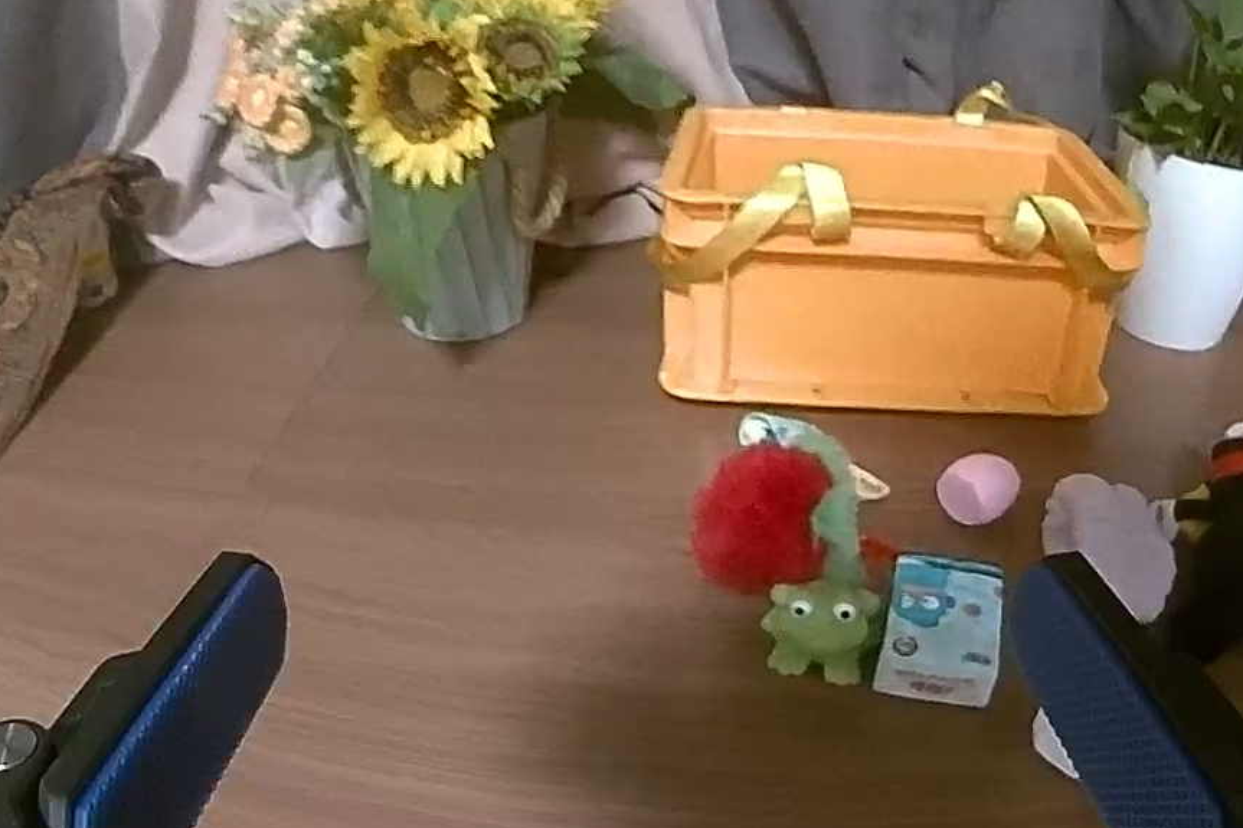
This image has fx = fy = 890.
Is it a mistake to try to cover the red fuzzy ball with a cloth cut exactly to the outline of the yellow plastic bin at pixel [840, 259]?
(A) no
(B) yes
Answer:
A
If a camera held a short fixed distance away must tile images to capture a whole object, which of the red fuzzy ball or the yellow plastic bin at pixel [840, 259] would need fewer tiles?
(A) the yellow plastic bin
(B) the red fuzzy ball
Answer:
B
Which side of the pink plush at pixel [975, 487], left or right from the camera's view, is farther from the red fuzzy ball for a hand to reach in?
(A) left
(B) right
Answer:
B
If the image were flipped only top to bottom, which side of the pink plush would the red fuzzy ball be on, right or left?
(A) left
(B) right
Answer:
A
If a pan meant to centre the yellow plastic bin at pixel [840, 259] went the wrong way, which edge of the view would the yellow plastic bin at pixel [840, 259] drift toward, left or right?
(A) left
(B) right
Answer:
B
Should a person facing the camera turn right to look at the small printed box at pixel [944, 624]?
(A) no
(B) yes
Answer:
A
